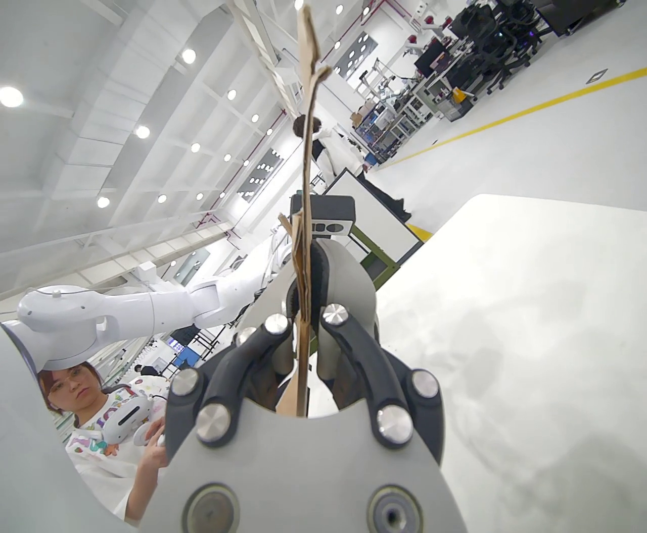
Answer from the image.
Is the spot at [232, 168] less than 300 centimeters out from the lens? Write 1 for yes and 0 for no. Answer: 0
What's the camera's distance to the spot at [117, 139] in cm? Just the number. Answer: 356
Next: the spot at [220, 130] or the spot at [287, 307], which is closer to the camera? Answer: spot at [287, 307]
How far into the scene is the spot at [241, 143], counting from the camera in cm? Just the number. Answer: 651
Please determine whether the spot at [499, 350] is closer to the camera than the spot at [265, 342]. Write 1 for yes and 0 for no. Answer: 0
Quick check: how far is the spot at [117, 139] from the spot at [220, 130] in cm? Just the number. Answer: 247
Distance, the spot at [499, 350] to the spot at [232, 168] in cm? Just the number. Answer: 740
